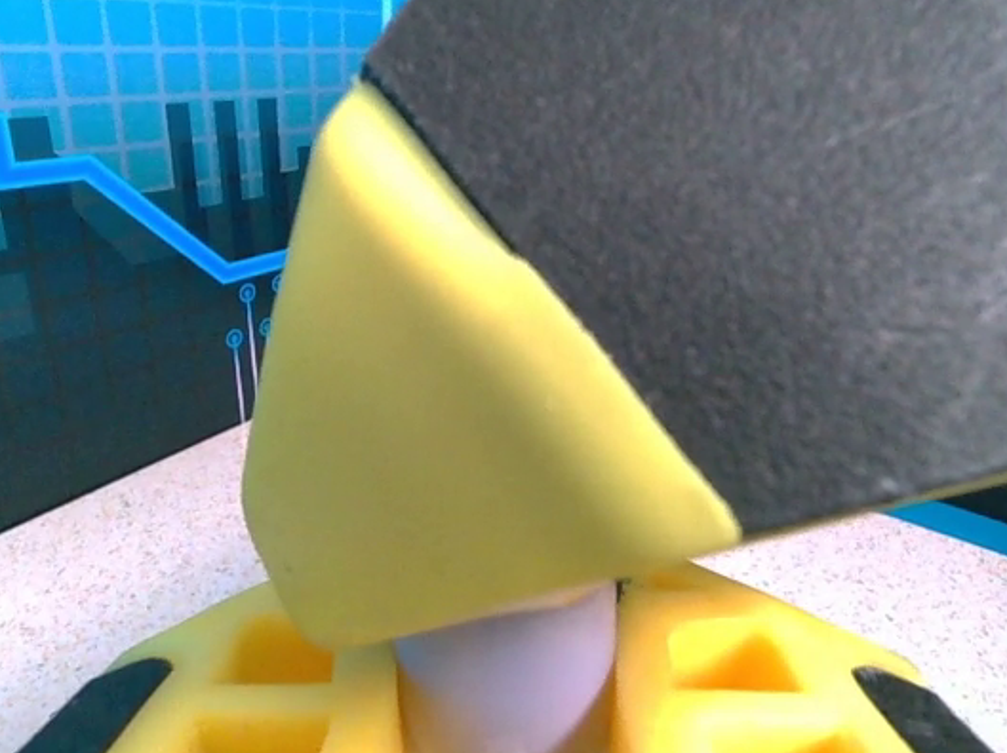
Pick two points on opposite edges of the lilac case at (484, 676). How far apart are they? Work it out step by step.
Real size ≈ 1.8 cm
Edges: (400, 676), (610, 676)
Apparent size = 610 - 400 = 210 px
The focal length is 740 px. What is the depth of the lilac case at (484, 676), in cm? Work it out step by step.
Distance = focal length × real size / apparent size = 740 × 1.8 / 210 = 6.3 cm
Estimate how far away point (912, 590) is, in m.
0.519
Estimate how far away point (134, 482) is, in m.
0.605
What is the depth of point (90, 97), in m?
0.526
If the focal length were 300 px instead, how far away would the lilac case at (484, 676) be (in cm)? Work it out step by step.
Distance = focal length × real size / apparent size = 300 × 1.8 / 210 = 2.6 cm
